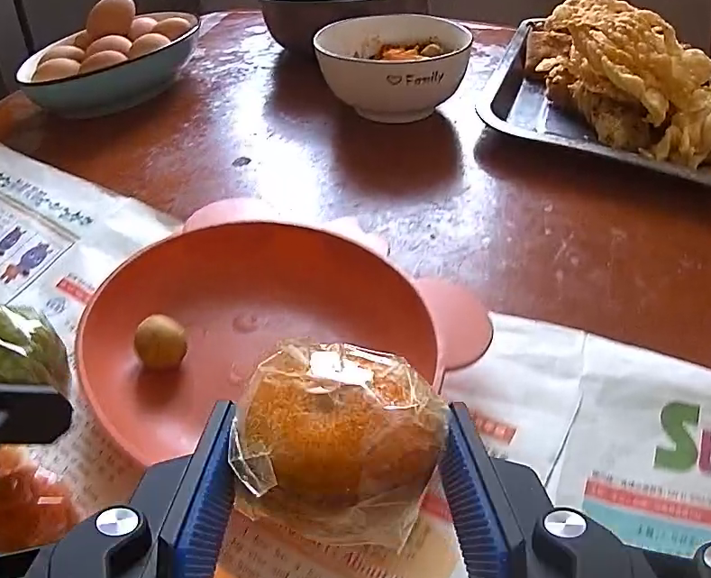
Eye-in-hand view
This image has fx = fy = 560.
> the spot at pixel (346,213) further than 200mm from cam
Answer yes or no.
Yes.
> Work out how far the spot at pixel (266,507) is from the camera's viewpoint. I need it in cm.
I'd say 9.8cm.
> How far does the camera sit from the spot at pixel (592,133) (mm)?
I'd estimate 370mm.
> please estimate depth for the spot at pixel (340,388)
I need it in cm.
Maybe 10.4cm.
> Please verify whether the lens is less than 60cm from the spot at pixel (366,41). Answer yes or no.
Yes.
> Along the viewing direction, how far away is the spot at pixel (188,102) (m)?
It's 0.447m away.
